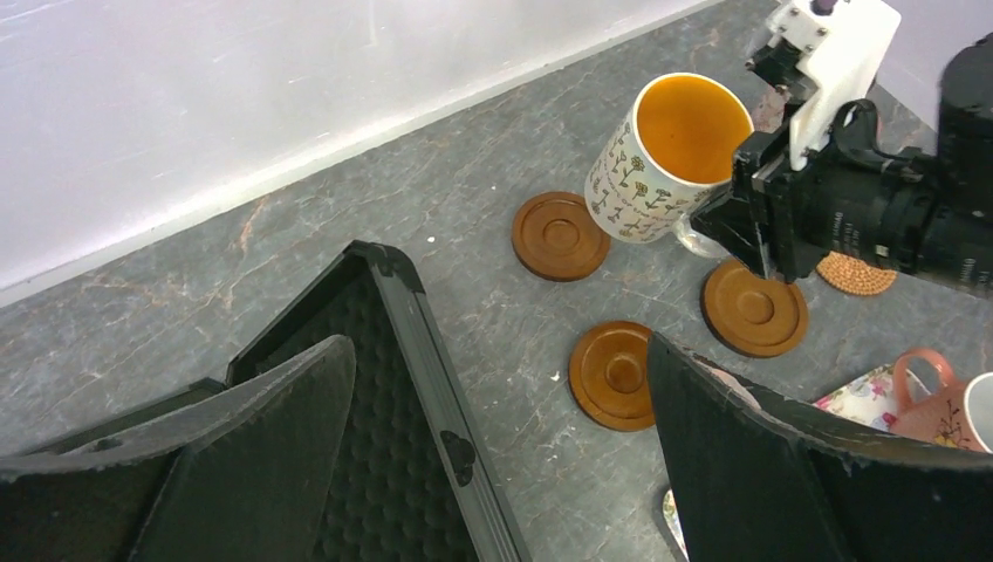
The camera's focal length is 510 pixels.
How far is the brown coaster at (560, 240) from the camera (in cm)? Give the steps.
True span ≈ 10.9 cm
Edge pixels: (531, 200), (584, 277)
Span in the image = √((584 - 531)² + (277 - 200)²) = 93 px
Distance from the camera = focal length · true span / span in the image = 510 · 10.9 / 93 = 59.8 cm
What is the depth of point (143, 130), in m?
0.469
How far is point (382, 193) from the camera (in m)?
0.588
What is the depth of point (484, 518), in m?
0.284
